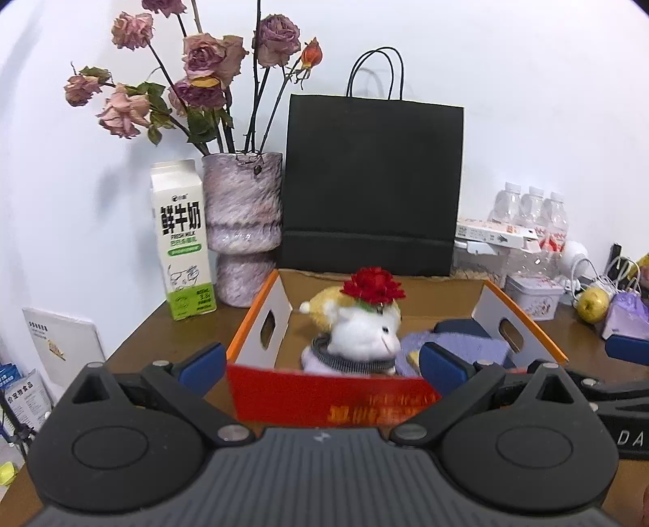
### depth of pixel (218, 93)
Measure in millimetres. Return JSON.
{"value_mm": 299}

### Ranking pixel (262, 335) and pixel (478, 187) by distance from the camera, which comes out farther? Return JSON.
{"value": "pixel (478, 187)"}

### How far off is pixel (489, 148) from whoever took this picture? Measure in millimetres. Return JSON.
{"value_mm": 471}

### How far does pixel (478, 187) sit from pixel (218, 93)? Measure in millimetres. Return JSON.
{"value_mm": 463}

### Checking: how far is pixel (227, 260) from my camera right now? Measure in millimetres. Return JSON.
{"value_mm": 450}

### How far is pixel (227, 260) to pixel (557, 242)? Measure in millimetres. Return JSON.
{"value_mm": 619}

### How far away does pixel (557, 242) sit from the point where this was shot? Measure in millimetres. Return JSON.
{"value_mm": 469}

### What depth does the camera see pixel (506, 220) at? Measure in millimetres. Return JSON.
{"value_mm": 487}

